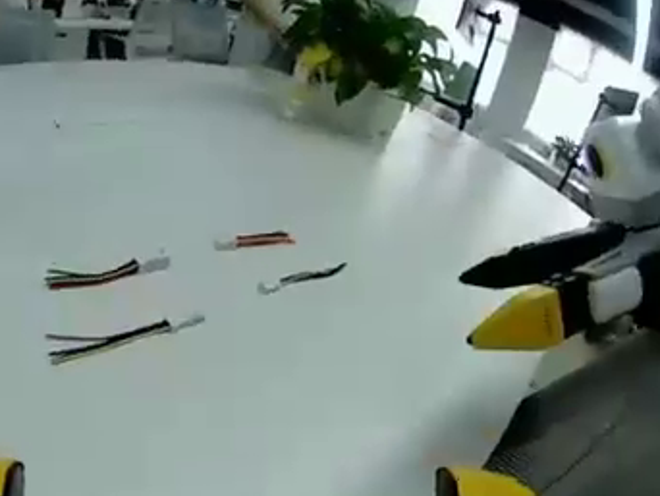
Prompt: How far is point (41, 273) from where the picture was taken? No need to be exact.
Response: About 9 in.

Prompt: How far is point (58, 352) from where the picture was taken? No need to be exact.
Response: About 7 in.

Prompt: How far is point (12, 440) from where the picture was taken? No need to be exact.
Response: About 5 in.

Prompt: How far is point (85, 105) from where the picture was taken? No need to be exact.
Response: About 22 in.

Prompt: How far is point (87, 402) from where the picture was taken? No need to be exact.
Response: About 7 in.

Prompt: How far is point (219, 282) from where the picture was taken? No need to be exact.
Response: About 11 in.

